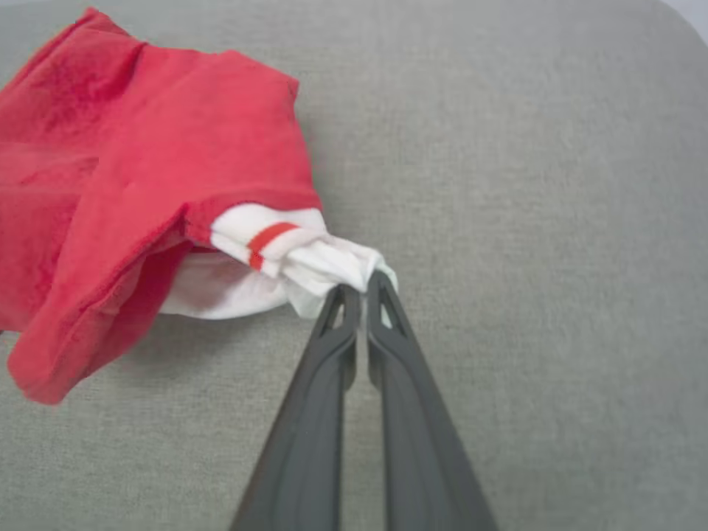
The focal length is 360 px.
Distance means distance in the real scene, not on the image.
1. Tell me the distance between the spot at pixel (95, 31) and the spot at pixel (204, 444).
~266 millimeters
2. What's the depth to the spot at pixel (552, 220)?
~210 millimeters
3. Taking 500 millimeters as the threshold, is the spot at pixel (703, 230) beyond it from the camera?
no
4. which of the spot at pixel (95, 31) and the spot at pixel (255, 85) does the camera see from farther away
the spot at pixel (95, 31)
5. Check whether the distance from the camera to the spot at pixel (239, 111) is below 300 millimeters.
yes
